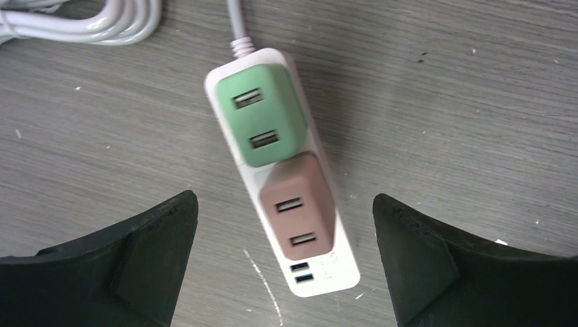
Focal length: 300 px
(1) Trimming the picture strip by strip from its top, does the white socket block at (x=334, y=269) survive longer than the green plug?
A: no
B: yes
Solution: B
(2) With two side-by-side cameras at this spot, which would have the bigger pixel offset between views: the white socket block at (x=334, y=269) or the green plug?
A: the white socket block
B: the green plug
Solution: B
